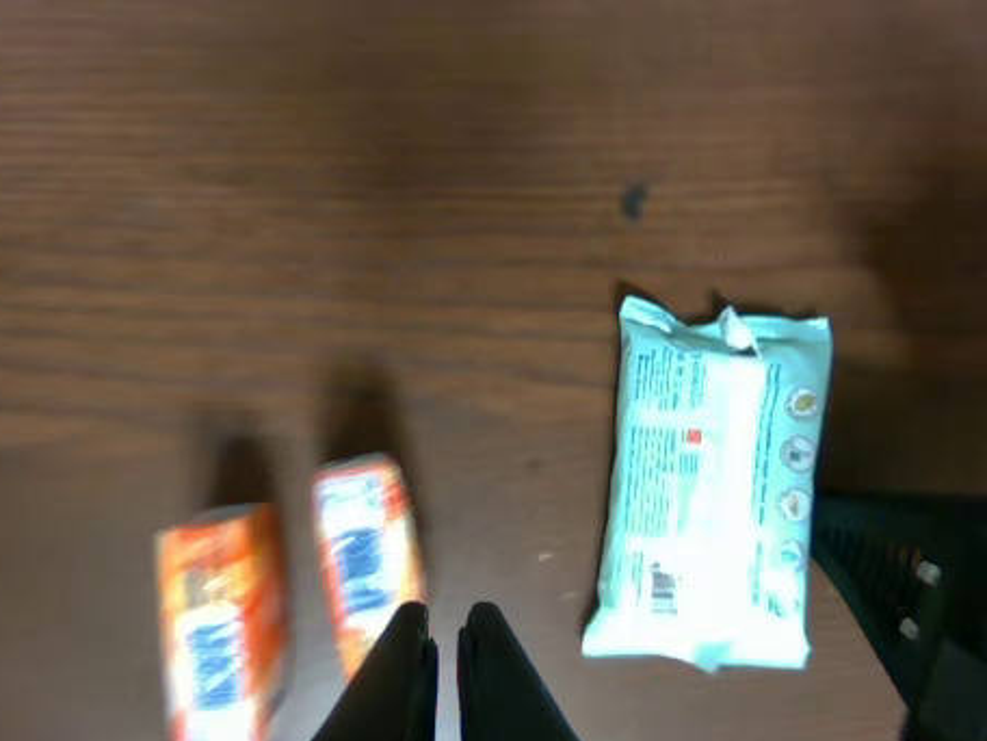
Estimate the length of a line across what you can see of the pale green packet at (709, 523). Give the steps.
True size ≈ 13.7 cm
Endpoints: (694, 664), (733, 311)
Size in pixels = √((733 - 694)² + (664 - 311)²) = 355 px
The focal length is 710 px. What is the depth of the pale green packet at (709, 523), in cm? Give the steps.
Distance = focal length · true size / size in pixels = 710 · 13.7 / 355 = 27.4 cm
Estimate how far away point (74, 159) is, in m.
0.262
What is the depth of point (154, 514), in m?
0.260
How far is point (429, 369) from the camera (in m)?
0.270
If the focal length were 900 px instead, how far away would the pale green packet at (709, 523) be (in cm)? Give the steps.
Distance = focal length · true size / size in pixels = 900 · 13.7 / 355 = 34.7 cm
